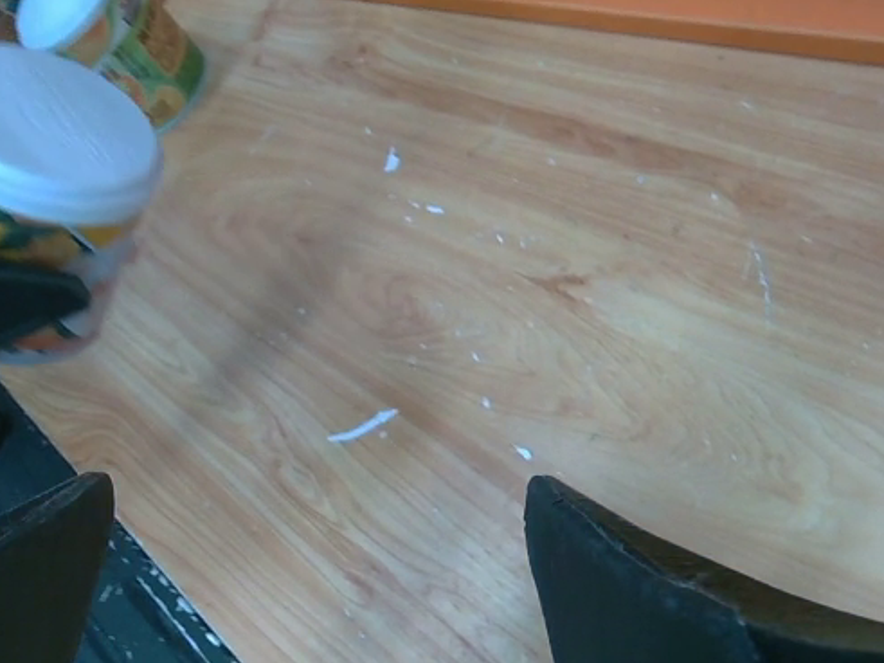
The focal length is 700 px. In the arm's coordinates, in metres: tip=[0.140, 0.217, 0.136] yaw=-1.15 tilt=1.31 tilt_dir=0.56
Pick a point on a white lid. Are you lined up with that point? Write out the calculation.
White lid: at (17, 123)
Where the gripper would land, going straight down: (495, 580)
Error right in the picture: about -0.070 m
Error up in the picture: about 0.101 m
Picture right, in the arm's axes = (cos(yaw), sin(yaw)) = (cos(-1.15), sin(-1.15)) = (0.408, -0.913)
Picture up, in the arm's axes = (-sin(yaw), cos(yaw)) = (0.913, 0.408)
Move = error right * picture right + error up * picture up = -0.070 * (0.408, -0.913) + 0.101 * (0.913, 0.408) = (0.064, 0.105) m
Goal = tip + move = (0.140, 0.217) + (0.064, 0.105) = (0.204, 0.322) m
Distance to move = sqrt(0.064^2 + 0.105^2) = 0.123 m
Lined up (within 0.02 m)? 0.123 >= 0.02, so no
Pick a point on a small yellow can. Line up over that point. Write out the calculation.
Small yellow can: at (105, 20)
Where the gripper would land, going straight down: (495, 580)
Error right in the picture: about -0.170 m
Error up in the picture: about 0.305 m
Picture right, in the arm's axes = (cos(yaw), sin(yaw)) = (cos(-1.15), sin(-1.15)) = (0.408, -0.913)
Picture up, in the arm's axes = (-sin(yaw), cos(yaw)) = (0.913, 0.408)
Move = error right * picture right + error up * picture up = -0.170 * (0.408, -0.913) + 0.305 * (0.913, 0.408) = (0.209, 0.280) m
Goal = tip + move = (0.140, 0.217) + (0.209, 0.280) = (0.349, 0.497) m
Distance to move = sqrt(0.209^2 + 0.280^2) = 0.349 m
Lined up before moving (within 0.02 m)? 0.349 >= 0.02, so no
